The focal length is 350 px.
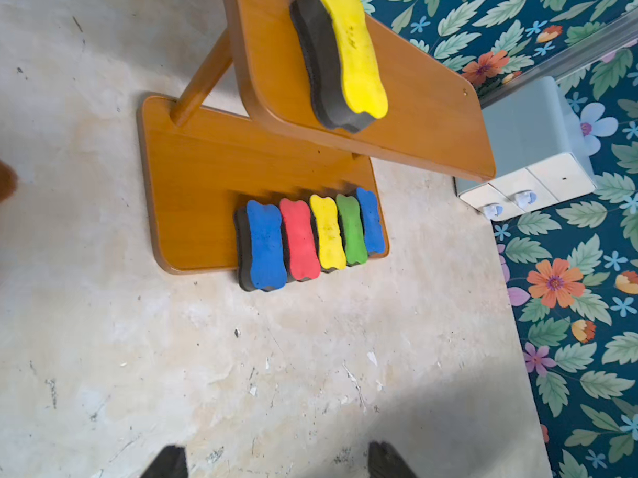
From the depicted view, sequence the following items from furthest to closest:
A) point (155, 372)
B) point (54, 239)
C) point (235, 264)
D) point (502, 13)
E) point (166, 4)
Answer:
point (502, 13), point (166, 4), point (235, 264), point (155, 372), point (54, 239)

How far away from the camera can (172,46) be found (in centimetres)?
31.4

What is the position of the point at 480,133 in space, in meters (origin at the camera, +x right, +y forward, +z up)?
(0.154, 0.365, 0.094)

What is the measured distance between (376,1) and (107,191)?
0.465m

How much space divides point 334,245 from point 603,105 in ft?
2.158

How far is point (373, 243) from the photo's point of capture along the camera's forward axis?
400mm

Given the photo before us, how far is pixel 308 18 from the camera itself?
191mm

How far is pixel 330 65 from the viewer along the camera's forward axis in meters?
0.186

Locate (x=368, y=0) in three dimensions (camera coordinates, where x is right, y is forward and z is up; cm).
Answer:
(6.6, 52.3, 31.2)

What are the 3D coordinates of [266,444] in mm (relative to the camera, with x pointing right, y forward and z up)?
(-44, 274, -158)

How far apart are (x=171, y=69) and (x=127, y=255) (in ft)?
0.547

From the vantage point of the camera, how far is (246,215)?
28.6 centimetres

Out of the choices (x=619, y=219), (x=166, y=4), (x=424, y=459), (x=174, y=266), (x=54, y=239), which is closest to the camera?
(x=54, y=239)

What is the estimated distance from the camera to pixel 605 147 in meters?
0.704

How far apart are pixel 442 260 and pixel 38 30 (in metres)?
0.546

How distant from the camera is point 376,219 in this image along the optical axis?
1.356ft

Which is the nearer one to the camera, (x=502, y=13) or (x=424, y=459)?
(x=424, y=459)

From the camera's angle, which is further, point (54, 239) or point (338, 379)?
point (338, 379)

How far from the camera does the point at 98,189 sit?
0.235 m

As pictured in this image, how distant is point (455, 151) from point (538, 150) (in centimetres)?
35.9

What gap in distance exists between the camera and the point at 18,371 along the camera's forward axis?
0.583ft

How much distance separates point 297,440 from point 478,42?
26.42 inches

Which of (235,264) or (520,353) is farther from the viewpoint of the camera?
(520,353)
